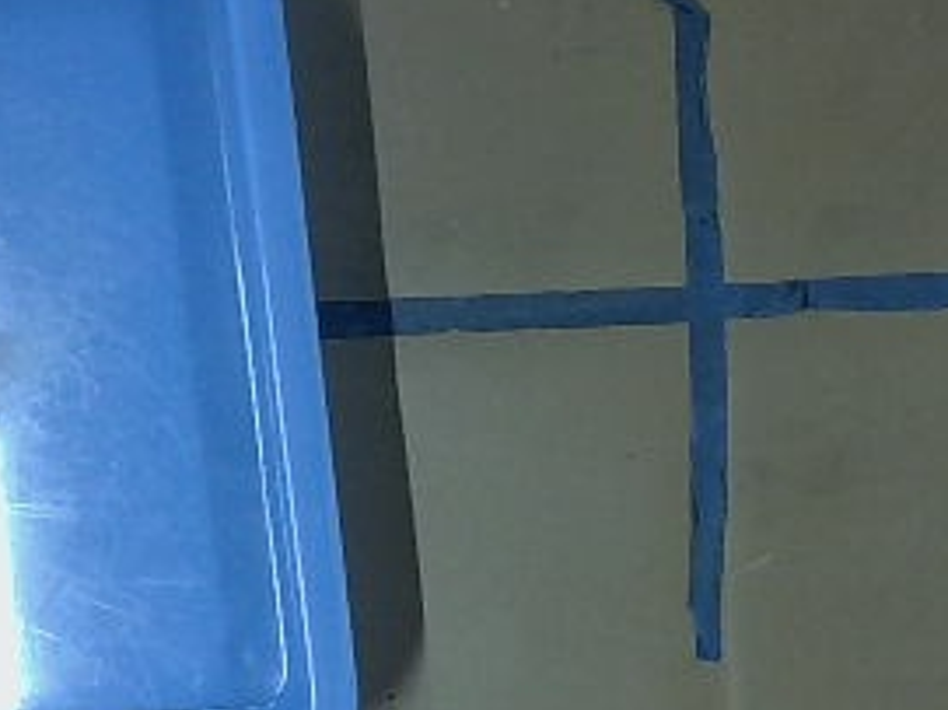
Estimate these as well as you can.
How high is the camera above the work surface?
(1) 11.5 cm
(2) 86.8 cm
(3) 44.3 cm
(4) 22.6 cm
(3) 44.3 cm
